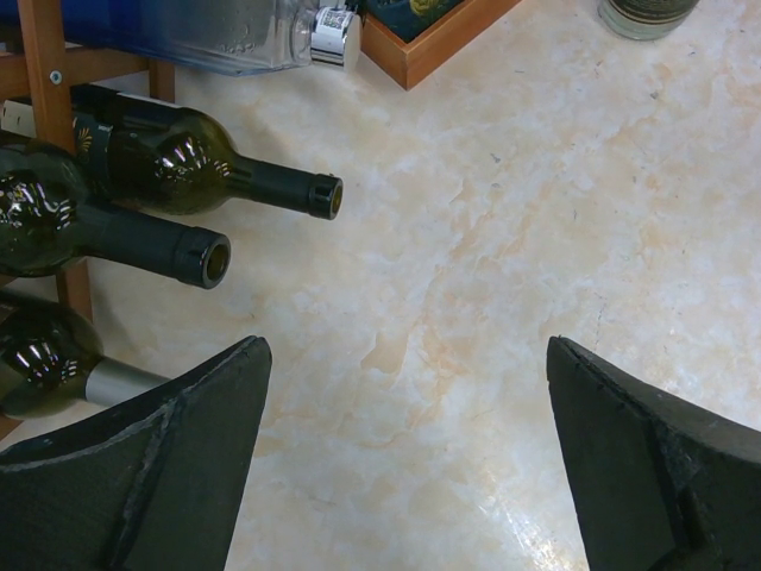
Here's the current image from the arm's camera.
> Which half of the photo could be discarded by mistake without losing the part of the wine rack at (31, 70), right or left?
Right.
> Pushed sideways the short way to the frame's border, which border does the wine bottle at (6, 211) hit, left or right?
Left.
